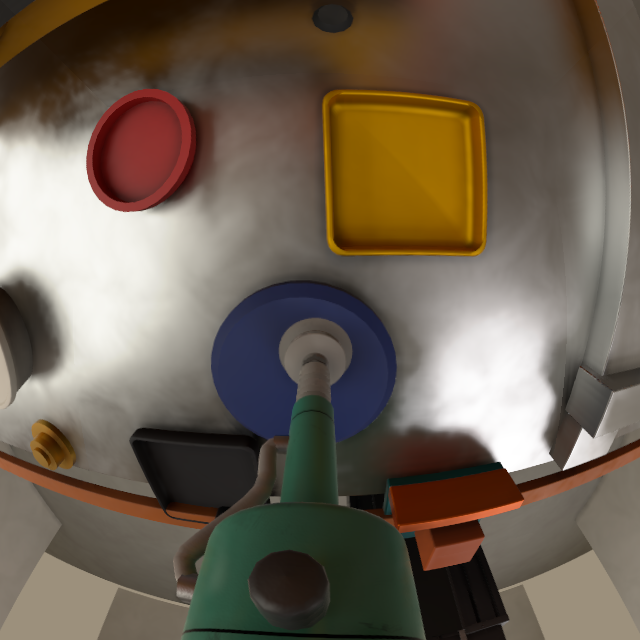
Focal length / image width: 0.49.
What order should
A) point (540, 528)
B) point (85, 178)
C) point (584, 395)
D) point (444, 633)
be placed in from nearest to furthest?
point (85, 178)
point (584, 395)
point (444, 633)
point (540, 528)

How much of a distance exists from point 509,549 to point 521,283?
8.974 feet

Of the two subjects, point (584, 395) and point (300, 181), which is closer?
point (300, 181)

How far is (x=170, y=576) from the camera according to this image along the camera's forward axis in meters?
1.835

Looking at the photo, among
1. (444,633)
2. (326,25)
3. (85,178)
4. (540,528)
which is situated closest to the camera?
(326,25)

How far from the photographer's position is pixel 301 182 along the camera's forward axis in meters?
0.181

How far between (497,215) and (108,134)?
0.278 meters

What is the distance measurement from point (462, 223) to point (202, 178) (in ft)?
0.561

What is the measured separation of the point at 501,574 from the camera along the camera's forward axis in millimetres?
1884

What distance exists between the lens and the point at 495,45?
0.462 ft

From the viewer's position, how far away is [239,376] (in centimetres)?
19.6

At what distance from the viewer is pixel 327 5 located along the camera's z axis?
0.437 feet

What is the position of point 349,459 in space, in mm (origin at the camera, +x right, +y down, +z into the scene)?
(25, 120, 251)

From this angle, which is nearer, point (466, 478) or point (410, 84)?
point (410, 84)

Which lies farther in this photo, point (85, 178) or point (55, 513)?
point (55, 513)

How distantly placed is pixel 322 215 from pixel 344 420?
0.136 metres

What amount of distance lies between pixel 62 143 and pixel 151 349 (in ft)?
0.619

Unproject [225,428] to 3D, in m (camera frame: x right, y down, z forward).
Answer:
(-0.078, 0.090, 0.241)

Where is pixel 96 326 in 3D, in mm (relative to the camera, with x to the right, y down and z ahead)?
(-183, 5, 213)

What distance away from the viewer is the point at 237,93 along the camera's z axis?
16.0 cm

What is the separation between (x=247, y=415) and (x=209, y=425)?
59 millimetres

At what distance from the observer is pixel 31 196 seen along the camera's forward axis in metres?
0.174

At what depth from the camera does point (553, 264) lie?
195 mm
